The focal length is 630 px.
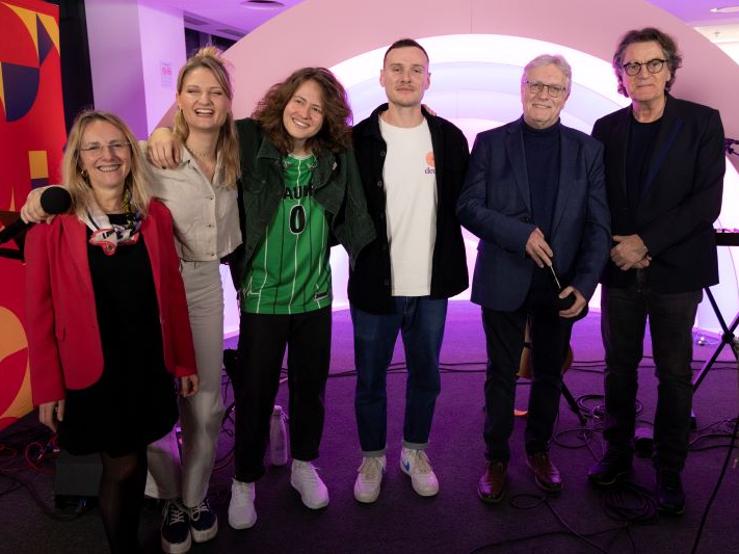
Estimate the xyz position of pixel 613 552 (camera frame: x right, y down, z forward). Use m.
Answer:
(0.94, 1.06, 2.40)

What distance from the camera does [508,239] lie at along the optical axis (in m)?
2.45

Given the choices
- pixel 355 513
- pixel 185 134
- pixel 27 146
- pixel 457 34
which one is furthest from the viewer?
pixel 457 34

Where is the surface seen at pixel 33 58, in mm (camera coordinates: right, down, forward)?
(-1869, -1216, 3561)

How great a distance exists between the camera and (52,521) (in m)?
2.77

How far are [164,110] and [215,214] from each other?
487cm

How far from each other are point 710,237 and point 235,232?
1955mm

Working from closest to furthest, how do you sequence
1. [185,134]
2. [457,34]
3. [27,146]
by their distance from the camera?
[185,134]
[27,146]
[457,34]

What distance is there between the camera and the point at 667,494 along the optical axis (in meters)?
2.66

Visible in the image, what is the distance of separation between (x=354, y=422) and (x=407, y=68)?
2103 millimetres

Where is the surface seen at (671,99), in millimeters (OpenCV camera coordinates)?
(1248, -733, 2570)

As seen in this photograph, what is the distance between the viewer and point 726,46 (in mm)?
9665

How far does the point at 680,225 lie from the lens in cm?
250

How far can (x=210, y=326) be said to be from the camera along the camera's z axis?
2.44m

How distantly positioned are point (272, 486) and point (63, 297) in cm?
144

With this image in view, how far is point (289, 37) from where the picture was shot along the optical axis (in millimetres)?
4289

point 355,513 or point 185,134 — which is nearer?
point 185,134

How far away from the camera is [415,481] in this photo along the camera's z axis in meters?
2.86

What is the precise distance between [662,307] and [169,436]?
2.11 meters

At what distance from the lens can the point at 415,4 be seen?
4240 mm

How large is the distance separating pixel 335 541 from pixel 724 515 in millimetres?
1652

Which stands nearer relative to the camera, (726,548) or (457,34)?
(726,548)
